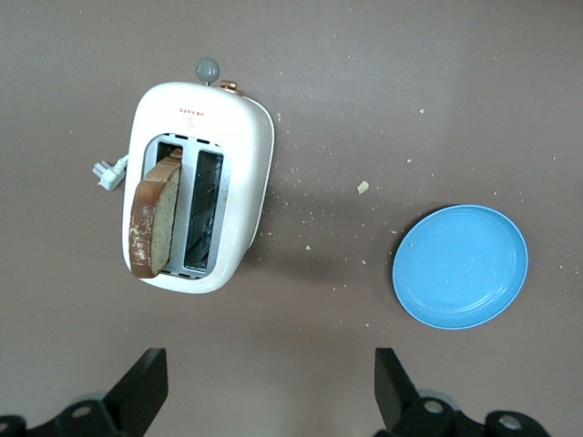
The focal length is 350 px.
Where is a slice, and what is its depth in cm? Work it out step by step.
Location: (157, 191)
Edges: (144, 278), (159, 161)
Span in pixels = sqrt((159 - 144)^2 + (278 - 161)^2) = 118 px
Actual span ≈ 11.0 cm
Distance from the camera = focal length * actual span / span in pixels = 350 * 11.0 / 118 = 32.6 cm
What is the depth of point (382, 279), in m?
0.551
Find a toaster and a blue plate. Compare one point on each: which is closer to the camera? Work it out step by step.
Toaster: at (219, 129), depth ≈ 34.1 cm
Blue plate: at (460, 266), depth ≈ 53.7 cm
Compare the depths: 34.1 < 53.7
Closer to the camera: toaster
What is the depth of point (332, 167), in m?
0.509
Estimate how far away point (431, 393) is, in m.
0.600
